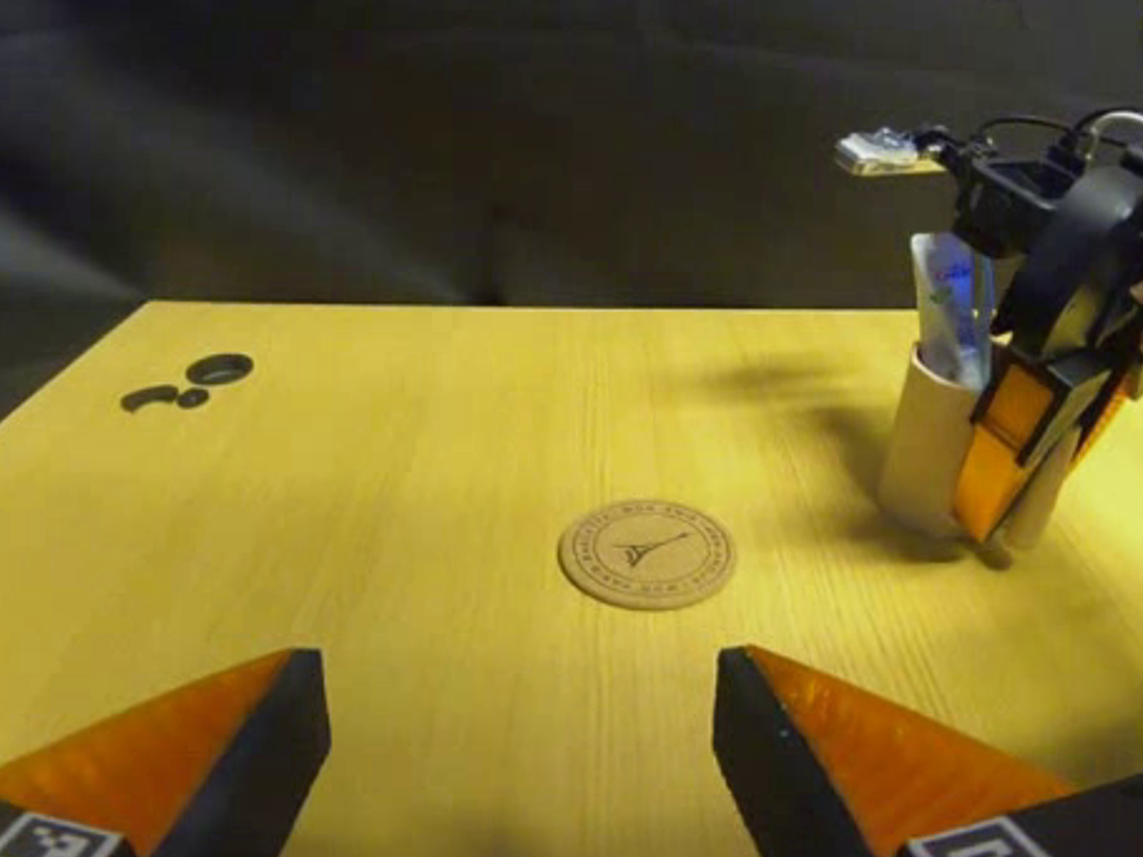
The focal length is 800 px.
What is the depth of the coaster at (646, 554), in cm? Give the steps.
True span ≈ 8.5 cm
Edge pixels: (558, 554), (734, 554)
Span in the image = 734 − 558 = 176 px
Depth = focal length × true span / span in the image = 800 × 8.5 / 176 = 38.6 cm
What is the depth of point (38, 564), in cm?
34.8
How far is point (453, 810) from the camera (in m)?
0.231
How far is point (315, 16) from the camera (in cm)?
52.5
